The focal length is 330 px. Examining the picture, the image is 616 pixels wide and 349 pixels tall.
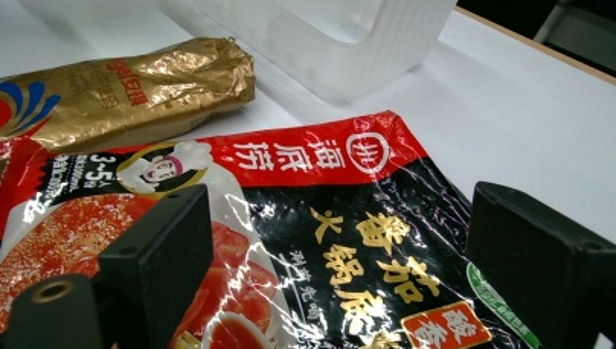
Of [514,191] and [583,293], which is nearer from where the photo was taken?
[583,293]

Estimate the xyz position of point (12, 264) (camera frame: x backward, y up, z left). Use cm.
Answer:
(-11.5, -3.1, 10.2)

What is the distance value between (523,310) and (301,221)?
0.09 m

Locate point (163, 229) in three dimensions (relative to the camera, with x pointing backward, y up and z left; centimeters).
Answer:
(-7.0, -1.2, 3.1)

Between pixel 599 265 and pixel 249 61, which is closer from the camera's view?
pixel 599 265

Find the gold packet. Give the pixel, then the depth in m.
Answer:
[119, 81], 0.197 m

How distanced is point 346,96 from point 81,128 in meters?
0.17

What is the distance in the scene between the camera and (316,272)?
0.14 m

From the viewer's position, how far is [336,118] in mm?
244

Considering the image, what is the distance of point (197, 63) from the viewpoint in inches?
8.90

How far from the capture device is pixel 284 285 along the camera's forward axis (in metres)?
0.13

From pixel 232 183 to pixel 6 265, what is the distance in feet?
0.27

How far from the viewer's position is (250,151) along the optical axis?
0.16m

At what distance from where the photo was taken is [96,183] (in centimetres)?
13.6

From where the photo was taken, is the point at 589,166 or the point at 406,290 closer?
the point at 406,290

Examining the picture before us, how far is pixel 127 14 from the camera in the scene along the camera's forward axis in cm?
31.0

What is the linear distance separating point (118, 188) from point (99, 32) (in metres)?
0.22

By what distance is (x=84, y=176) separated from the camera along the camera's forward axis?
0.454 feet
